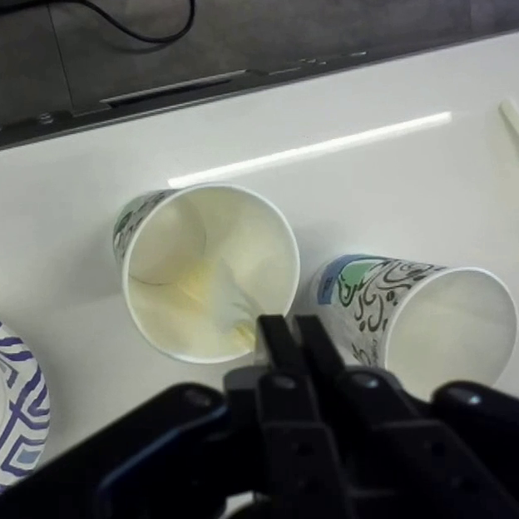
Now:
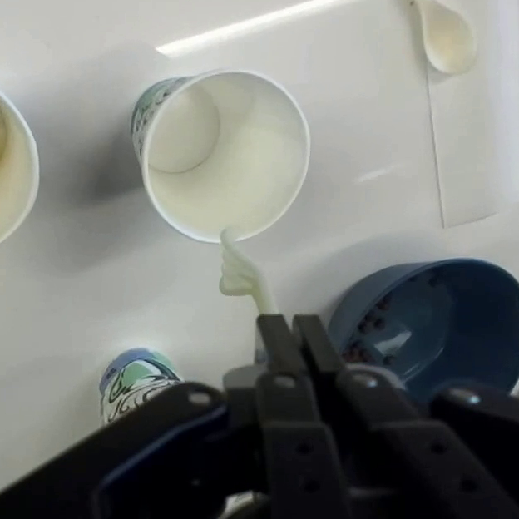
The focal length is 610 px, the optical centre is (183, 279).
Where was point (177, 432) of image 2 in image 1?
on the gripper
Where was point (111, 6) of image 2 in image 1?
[308, 191]
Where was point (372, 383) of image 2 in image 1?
on the gripper
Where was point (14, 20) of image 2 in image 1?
hidden
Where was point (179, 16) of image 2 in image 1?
[361, 201]
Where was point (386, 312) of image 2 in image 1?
hidden
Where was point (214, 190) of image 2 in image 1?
[400, 359]
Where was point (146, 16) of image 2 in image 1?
[335, 200]
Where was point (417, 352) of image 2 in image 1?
out of view
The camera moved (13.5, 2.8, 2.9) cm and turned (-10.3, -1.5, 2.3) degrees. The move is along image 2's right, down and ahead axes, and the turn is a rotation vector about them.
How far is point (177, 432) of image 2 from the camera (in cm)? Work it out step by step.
In image 1: it moves with the camera, so can't triangulate
Depth by eye ~ 11.0 cm
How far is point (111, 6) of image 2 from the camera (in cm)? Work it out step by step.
In image 1: (308, 191)
Lens distortion: small
Corrected for the turn = (308, 191) rotated by (10.3, 1.5, -2.3) degrees = (325, 68)
Shift in x = 325 - 111 = 214 px
Pixels from centre = 325 - 183 = 142 px
Depth = (focal length * move right - pixels from centre * move ahead) / shift = (610 * 13.5 - 142 * 2.9) / 214 = (8235 - 411.8) / 214 = 7823.2 / 214 = 36.6 cm
